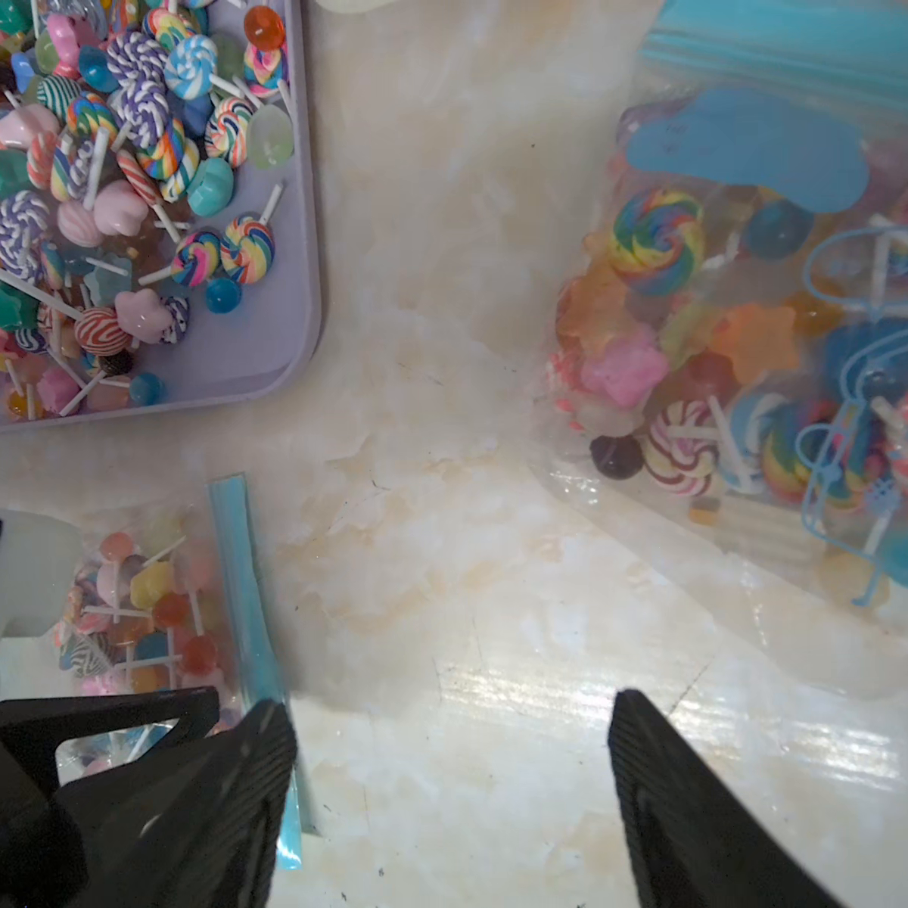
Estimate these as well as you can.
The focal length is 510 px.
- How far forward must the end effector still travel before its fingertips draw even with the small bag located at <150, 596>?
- Roughly 14.3 cm.
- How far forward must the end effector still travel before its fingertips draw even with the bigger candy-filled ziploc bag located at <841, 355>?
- Roughly 6.8 cm.
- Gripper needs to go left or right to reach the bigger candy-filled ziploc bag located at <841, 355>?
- Right.
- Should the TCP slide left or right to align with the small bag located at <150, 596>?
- Left.
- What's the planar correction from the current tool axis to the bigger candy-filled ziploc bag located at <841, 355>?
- Right: 10.2 cm; up: 4.6 cm.
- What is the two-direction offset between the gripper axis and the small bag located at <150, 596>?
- Left: 16.2 cm; down: 10.2 cm.
